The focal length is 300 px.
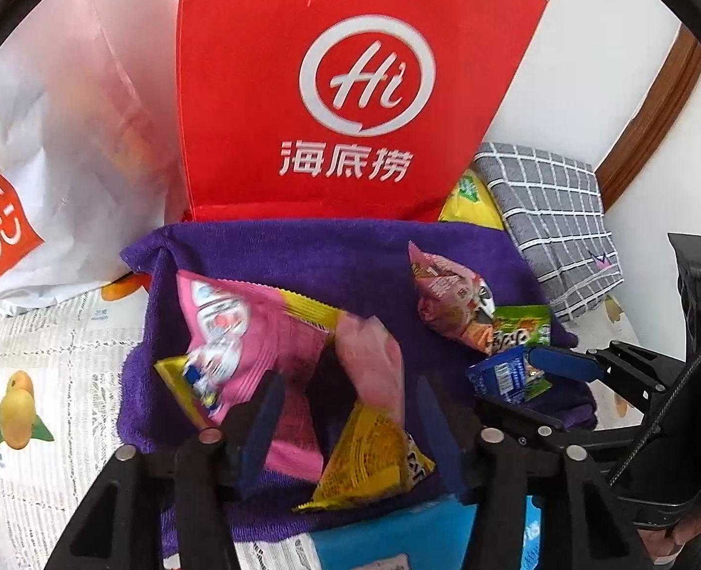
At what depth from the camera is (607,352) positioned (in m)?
0.146

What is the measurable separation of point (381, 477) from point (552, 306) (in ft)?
0.825

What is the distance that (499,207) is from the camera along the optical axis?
0.296 meters

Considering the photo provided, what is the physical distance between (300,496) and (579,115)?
1.882ft

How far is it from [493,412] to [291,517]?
118 mm

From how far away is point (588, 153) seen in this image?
0.389m

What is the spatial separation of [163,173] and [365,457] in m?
0.238

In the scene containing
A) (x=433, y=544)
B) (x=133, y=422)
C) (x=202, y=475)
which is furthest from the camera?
(x=133, y=422)

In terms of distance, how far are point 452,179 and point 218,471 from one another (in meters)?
0.257

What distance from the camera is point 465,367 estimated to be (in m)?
0.219

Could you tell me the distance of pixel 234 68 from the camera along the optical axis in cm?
12.4

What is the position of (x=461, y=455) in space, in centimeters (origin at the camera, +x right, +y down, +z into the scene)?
(3.0, 4.5, 6.8)

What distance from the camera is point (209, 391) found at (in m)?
0.116

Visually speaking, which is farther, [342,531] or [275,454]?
[275,454]

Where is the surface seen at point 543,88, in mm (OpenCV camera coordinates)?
(252, -263, 274)

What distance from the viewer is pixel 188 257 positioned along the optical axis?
0.647 feet

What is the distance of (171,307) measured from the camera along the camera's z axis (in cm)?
17.0

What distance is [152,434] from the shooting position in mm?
114

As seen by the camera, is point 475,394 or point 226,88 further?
point 475,394

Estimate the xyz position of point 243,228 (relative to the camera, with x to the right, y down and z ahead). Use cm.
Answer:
(-8.0, -4.3, 21.3)

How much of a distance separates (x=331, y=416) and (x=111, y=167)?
21.2cm

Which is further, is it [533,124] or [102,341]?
[533,124]

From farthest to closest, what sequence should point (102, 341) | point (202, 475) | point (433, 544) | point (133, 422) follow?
point (102, 341)
point (133, 422)
point (433, 544)
point (202, 475)
